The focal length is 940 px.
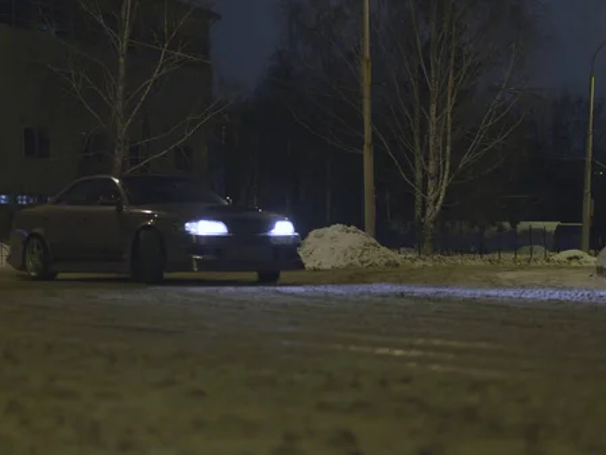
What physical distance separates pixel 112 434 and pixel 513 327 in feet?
16.1

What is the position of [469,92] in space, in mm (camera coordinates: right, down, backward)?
(5823, -4735, -33167)

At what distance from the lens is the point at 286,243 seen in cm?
1335

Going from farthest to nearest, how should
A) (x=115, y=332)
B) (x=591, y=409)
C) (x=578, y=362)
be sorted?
(x=115, y=332)
(x=578, y=362)
(x=591, y=409)

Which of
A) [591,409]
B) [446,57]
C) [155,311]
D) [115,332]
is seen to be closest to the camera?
[591,409]

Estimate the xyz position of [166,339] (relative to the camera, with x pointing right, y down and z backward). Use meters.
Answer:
(-1.09, 0.90, -7.56)

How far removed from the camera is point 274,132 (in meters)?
66.3

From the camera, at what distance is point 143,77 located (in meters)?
33.5

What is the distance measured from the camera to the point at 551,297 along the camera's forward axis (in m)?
12.1

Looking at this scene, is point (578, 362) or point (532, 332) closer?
point (578, 362)

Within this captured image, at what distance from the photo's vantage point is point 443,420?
4.94m

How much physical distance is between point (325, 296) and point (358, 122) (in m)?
31.5

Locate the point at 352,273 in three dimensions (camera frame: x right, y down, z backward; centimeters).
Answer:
(98, 90, -1850)

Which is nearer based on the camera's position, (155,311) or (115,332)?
(115,332)

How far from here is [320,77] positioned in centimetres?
3467

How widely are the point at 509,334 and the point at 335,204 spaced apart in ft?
204

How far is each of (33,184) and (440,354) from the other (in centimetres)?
3495

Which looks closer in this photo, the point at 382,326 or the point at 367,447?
the point at 367,447

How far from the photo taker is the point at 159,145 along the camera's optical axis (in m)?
40.2

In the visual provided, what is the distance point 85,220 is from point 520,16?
23029mm

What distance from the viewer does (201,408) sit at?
514 centimetres

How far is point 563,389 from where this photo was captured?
18.9ft

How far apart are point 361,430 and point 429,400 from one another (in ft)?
2.60
